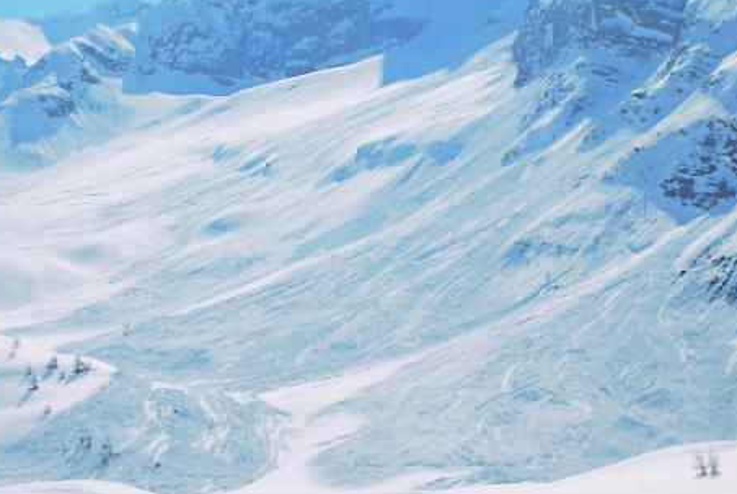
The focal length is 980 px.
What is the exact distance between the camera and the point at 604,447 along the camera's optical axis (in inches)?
2748

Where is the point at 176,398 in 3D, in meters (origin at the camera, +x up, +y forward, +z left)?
(-11.89, 77.70, 15.02)

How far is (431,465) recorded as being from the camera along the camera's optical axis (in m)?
72.0

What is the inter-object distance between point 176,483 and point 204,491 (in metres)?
2.02

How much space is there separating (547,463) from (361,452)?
48.1ft

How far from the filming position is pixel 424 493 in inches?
1500

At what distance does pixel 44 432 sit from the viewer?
67.5 m

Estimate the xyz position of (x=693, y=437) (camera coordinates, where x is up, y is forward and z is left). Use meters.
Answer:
(-13.33, 67.88, -22.73)

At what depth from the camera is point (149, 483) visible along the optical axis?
222 ft

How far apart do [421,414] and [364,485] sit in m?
11.5

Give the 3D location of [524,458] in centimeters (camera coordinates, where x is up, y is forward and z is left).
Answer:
(-1530, 7058, -1124)

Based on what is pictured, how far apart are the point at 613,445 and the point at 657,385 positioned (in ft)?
25.5

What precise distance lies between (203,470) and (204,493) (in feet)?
10.7

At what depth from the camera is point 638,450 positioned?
68534 millimetres

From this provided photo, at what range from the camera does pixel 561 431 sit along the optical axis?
72.9 meters

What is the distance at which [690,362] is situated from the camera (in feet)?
249

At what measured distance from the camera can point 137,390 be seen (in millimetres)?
75841

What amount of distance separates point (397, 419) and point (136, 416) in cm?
2077
